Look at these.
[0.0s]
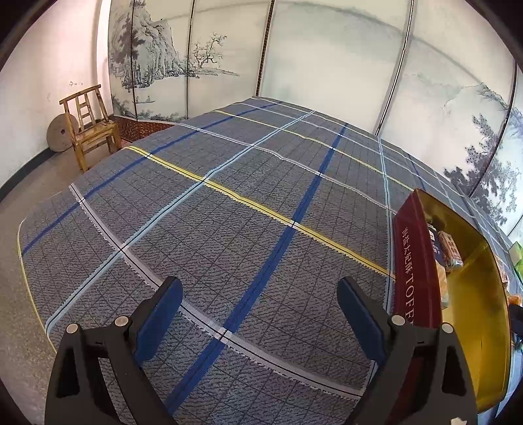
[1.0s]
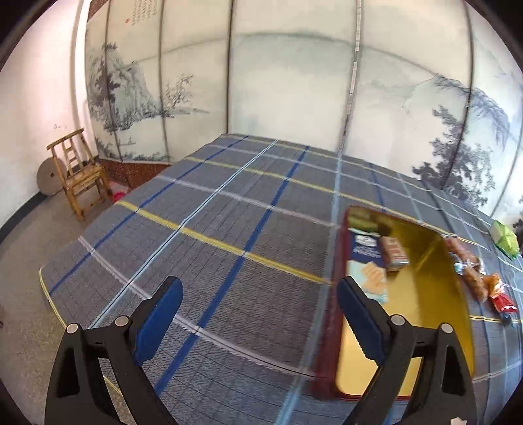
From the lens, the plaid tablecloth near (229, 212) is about 31.0 centimetres away.
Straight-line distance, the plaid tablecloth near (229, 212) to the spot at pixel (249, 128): 62.9 centimetres.
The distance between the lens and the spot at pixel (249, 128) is 80.3 centimetres.
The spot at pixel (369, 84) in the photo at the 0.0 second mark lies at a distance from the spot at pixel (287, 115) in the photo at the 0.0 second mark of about 38.7 centimetres.
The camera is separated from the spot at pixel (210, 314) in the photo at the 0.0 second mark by 11.5 centimetres.
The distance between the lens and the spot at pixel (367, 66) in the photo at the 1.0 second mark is 47.9 centimetres.
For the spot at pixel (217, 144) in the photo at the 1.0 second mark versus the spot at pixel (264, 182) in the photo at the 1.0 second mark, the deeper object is the spot at pixel (217, 144) in the photo at the 1.0 second mark.
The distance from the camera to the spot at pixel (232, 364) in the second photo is 14.5 centimetres.
